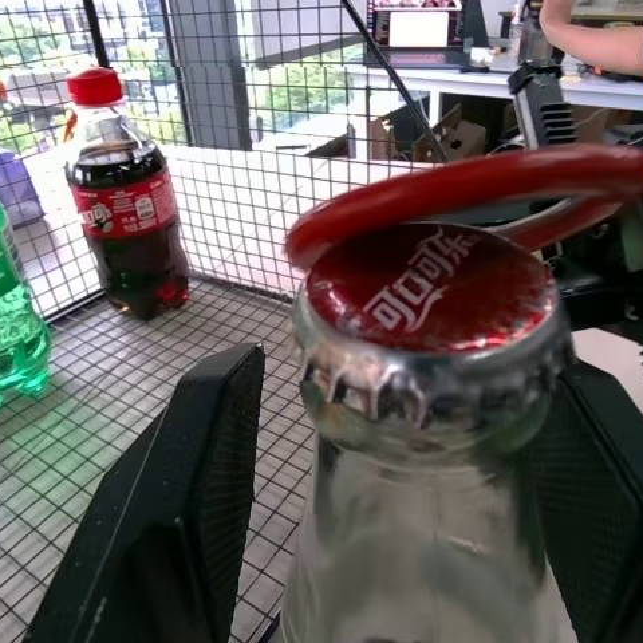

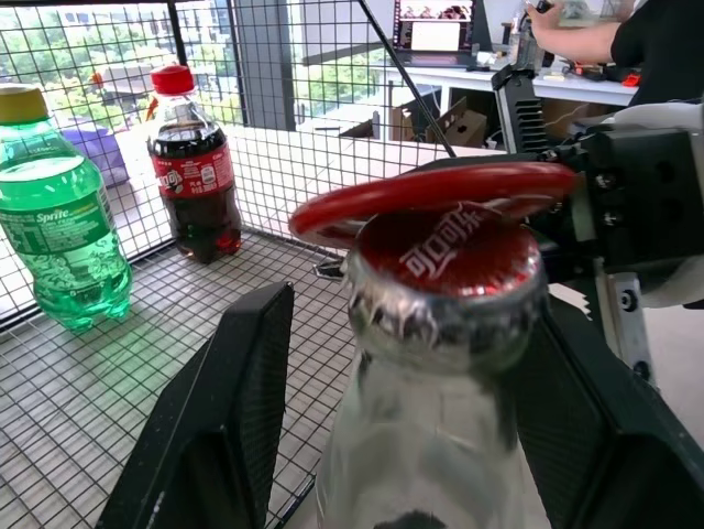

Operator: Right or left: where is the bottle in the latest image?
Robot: left
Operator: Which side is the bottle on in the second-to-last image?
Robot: left
